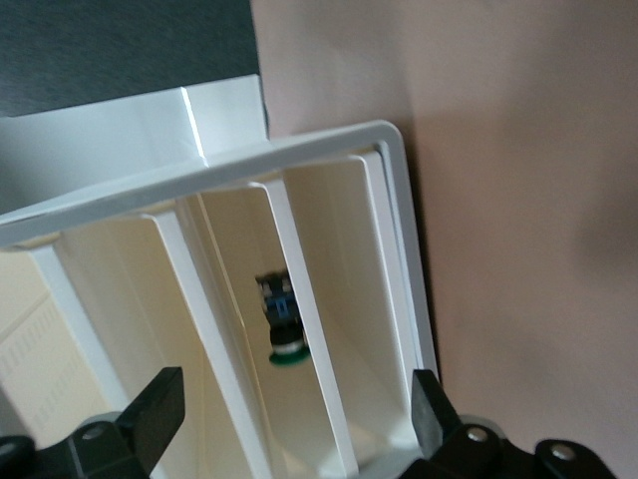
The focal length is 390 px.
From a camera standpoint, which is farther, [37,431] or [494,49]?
[37,431]

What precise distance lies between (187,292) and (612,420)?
0.223 metres

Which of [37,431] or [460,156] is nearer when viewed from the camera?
[460,156]

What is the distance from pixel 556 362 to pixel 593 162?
9.8cm

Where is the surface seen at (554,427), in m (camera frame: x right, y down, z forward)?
(0.120, 0.094, 0.197)

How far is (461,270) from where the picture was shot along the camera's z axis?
0.240 metres

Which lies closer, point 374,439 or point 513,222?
point 513,222

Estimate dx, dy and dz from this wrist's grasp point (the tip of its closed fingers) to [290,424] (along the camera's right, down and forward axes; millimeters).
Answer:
(-20, 111, 204)

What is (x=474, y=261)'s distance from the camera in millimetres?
225

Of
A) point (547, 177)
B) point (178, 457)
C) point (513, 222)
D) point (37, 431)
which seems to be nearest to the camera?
point (547, 177)

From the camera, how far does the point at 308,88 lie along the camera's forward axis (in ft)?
1.384

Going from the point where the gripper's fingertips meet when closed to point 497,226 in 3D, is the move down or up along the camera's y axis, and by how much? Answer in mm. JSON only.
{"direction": "up", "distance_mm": 71}

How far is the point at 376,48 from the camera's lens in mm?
264

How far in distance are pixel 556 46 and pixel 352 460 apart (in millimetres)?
307

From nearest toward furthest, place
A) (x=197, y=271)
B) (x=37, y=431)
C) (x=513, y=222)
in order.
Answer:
1. (x=513, y=222)
2. (x=197, y=271)
3. (x=37, y=431)

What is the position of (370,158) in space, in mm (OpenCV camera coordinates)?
(31, -56, 252)

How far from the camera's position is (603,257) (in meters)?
0.145

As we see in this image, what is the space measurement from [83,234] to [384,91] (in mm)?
222

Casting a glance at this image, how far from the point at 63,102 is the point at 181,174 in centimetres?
264.5

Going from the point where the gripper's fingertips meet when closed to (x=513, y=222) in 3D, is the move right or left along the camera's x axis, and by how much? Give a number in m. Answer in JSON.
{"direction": "right", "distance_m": 0.103}

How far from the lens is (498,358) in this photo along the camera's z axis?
0.227m

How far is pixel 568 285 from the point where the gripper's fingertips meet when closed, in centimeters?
12.4

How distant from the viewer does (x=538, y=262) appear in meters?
0.177

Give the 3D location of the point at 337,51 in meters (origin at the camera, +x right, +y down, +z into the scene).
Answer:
(0.013, -0.162, 0.324)

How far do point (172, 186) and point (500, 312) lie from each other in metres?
0.197

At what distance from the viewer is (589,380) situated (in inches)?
6.58

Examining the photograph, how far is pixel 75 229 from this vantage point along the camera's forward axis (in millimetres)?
236
